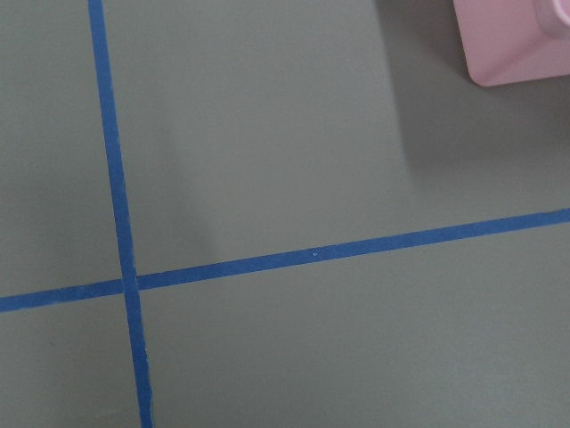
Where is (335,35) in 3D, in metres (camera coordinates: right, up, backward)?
(0.037, 0.134, -0.308)

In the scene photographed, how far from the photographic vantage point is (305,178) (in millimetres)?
299

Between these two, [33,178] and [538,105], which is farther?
[538,105]

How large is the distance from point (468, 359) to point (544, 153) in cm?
16.3

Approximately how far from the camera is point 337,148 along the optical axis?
0.301 m

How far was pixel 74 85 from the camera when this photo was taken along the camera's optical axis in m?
0.294

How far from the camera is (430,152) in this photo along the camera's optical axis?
305mm

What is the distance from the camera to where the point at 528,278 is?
302mm

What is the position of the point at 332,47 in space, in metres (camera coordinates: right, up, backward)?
(0.035, 0.125, -0.307)

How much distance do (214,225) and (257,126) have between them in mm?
78

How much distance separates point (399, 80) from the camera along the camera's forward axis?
1.009ft

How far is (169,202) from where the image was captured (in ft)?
0.958

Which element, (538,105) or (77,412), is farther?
(538,105)

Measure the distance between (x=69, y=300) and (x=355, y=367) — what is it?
0.204 meters

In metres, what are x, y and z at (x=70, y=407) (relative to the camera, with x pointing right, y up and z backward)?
(-0.145, -0.129, -0.279)

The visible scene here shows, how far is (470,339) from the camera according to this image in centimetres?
29.7

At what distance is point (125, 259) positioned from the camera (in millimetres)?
288

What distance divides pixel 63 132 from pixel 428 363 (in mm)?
305

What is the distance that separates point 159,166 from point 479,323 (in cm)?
25.5

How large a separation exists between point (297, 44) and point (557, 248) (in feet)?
0.799
